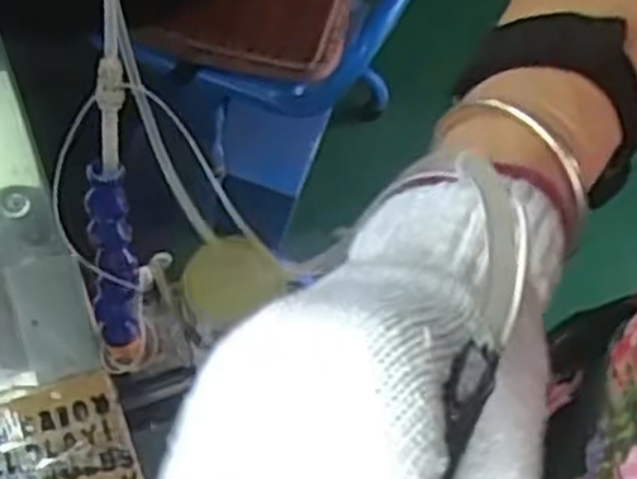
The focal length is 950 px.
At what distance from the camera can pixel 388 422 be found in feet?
0.67

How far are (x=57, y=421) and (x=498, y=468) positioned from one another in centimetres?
42.4

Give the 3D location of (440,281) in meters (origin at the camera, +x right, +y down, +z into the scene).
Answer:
(0.030, 0.011, 0.246)

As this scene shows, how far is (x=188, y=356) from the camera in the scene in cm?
68.3

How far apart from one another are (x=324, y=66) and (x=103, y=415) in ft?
1.83

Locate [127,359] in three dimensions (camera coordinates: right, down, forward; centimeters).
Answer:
(-12.6, 7.8, 61.5)

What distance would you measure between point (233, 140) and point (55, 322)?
571mm

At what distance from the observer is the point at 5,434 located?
583 mm

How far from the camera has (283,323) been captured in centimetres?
22.5

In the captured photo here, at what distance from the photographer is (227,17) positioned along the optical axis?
1.08 metres

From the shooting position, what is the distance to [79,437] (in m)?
0.59

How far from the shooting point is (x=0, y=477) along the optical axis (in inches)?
22.44

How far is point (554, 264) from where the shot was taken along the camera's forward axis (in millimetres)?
283

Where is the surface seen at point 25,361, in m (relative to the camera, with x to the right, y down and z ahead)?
(-0.193, 0.080, 0.608)

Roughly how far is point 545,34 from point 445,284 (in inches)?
5.24

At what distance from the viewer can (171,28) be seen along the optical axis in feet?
3.40
